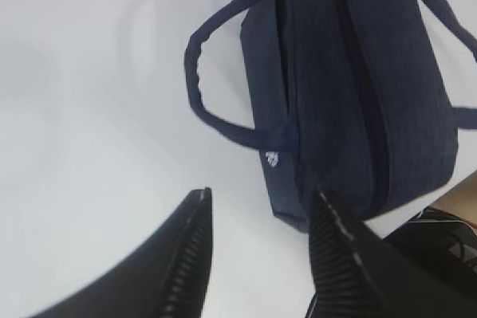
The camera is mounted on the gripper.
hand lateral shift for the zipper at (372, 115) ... right by 6.4 cm
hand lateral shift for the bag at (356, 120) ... right by 5.6 cm
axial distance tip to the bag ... 11.5 cm
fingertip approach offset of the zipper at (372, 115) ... 11.2 cm
